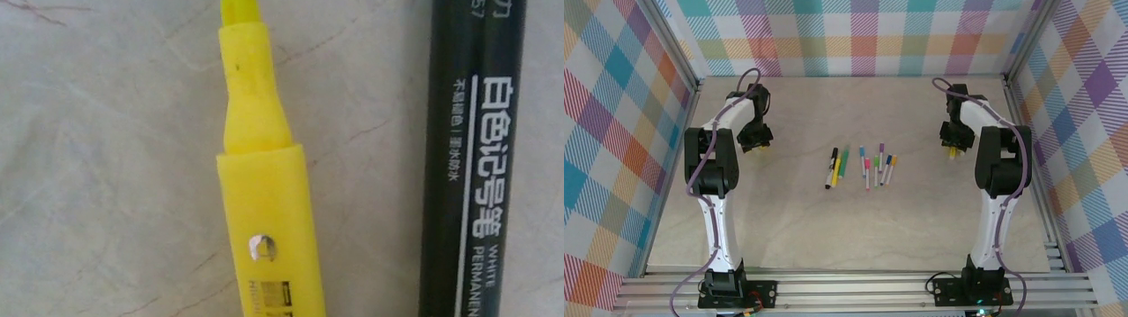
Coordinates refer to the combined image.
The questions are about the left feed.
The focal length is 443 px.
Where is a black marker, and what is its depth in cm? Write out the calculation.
Position in the image: (478, 179)
Endpoints: (424, 173), (511, 178)
Size in the image = sqrt((511 - 424)^2 + (178 - 173)^2) = 87 px
True size: about 1.5 cm
Depth = focal length * true size / size in the image = 443 * 1.5 / 87 = 7.6 cm
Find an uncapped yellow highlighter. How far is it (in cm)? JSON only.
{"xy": [271, 291], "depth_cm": 7.6}
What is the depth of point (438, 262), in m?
0.08
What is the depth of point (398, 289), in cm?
9.3
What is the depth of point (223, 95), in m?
0.08
